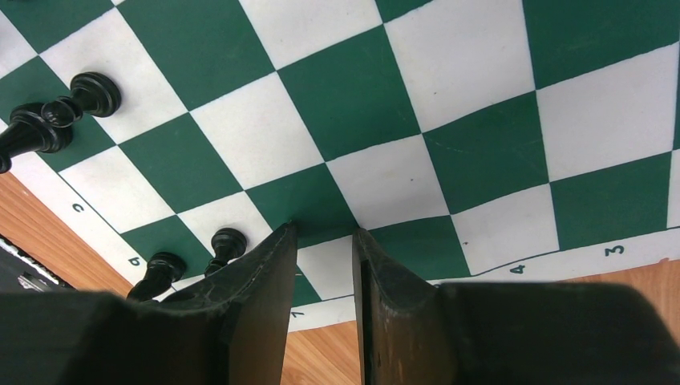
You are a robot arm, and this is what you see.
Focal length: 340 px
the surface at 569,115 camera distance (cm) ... 11.1
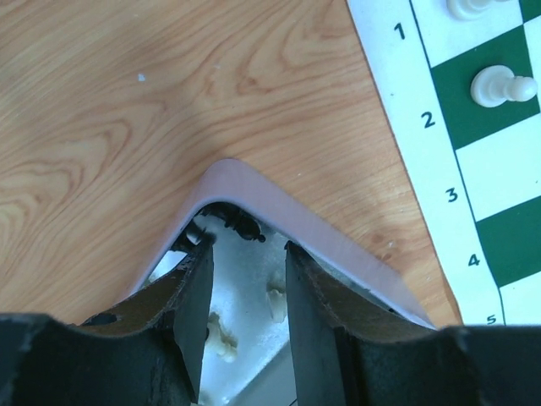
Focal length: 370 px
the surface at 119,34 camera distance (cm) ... 14.1
